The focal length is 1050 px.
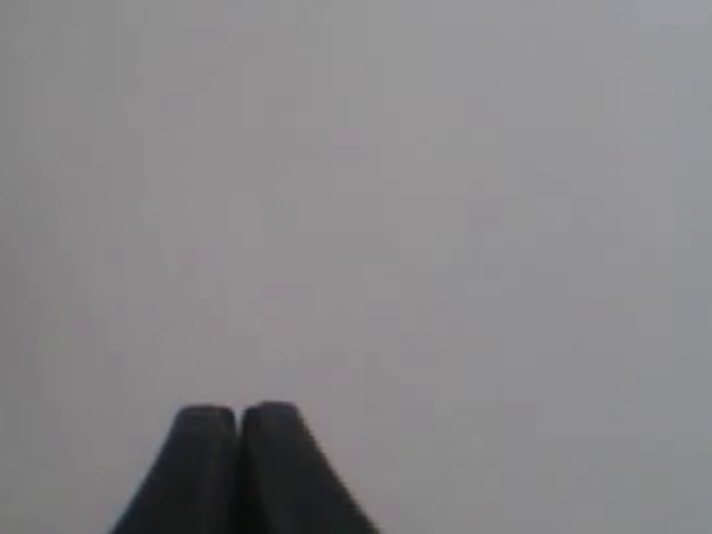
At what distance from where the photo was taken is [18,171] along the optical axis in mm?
404

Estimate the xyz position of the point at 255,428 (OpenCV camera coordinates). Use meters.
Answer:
(-0.011, 0.017, 0.111)

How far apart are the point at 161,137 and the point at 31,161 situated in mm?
53

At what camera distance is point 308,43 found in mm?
409

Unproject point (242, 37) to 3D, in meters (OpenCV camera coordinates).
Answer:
(-0.044, -0.090, 0.408)

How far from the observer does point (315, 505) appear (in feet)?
0.310

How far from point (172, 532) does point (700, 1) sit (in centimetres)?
37.6

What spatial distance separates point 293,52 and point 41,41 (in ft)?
0.332

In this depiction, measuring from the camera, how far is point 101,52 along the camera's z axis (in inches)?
15.98

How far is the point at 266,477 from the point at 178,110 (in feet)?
1.063

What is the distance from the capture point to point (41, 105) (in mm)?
405

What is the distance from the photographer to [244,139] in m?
0.407

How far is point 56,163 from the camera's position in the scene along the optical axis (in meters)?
0.405

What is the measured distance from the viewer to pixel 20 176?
0.404 metres

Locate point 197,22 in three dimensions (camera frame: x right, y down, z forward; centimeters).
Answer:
(-6.2, -9.7, 40.7)

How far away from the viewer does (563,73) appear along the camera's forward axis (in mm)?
411
